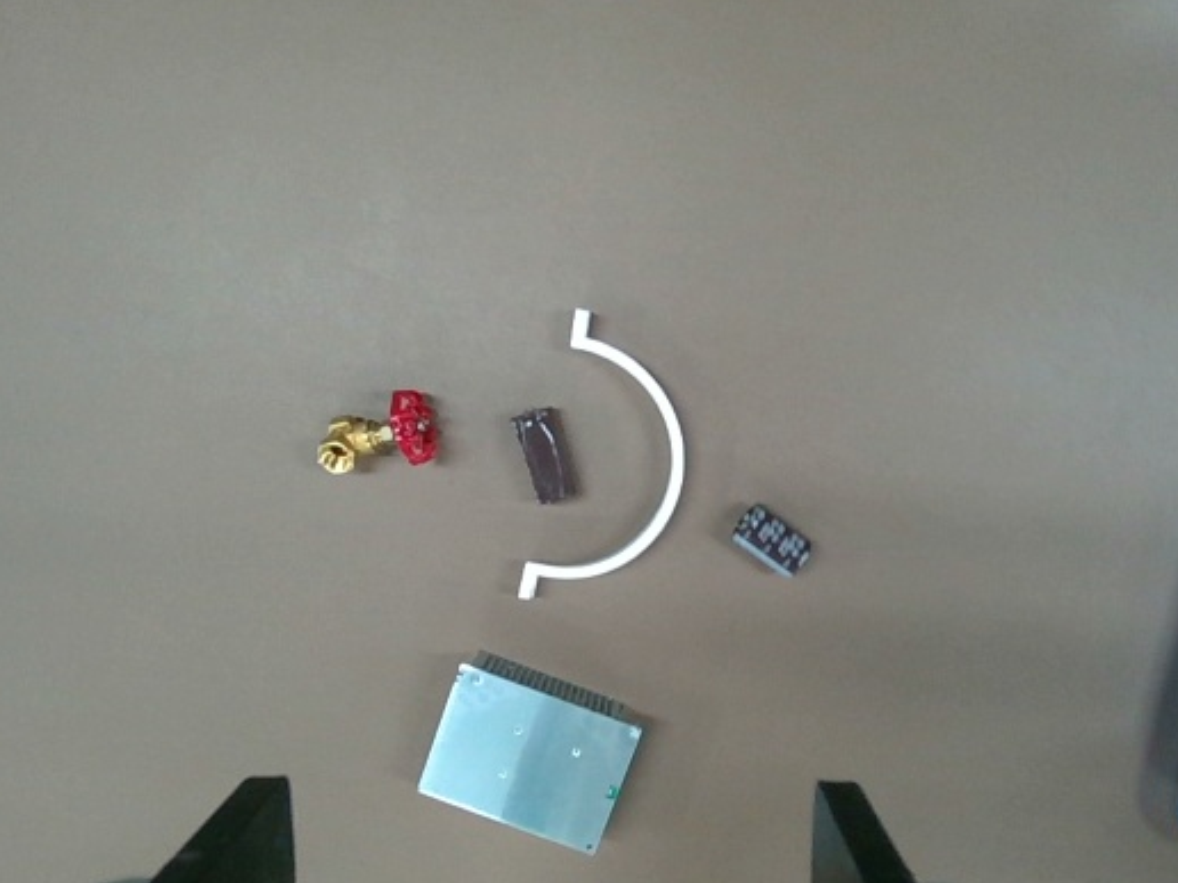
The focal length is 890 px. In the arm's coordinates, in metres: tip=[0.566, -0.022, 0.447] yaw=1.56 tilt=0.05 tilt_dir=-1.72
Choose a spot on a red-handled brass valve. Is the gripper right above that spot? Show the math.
Red-handled brass valve: pixel (409, 430)
Going straight down, the gripper lands at: (625, 531)
Offset right in the picture ≈ -0.137 m
Offset up in the picture ≈ 0.074 m
Picture right, in the arm's axes = (cos(yaw), sin(yaw)) = (cos(1.56), sin(1.56)) = (0.011, 1.000)
Picture up, in the arm's axes = (-sin(yaw), cos(yaw)) = (-1.000, 0.011)
Move = offset right · picture right + offset up · picture up = -0.137 · (0.011, 1.000) + 0.074 · (-1.000, 0.011) = (-0.076, -0.136) m
New position = tip + move = (0.566, -0.022) + (-0.076, -0.136) = (0.490, -0.158) m
Length of the move = √((-0.076)² + (-0.136)²) = 0.156 m
Lined up (within 0.02 m)? 0.156 ≥ 0.02, so no
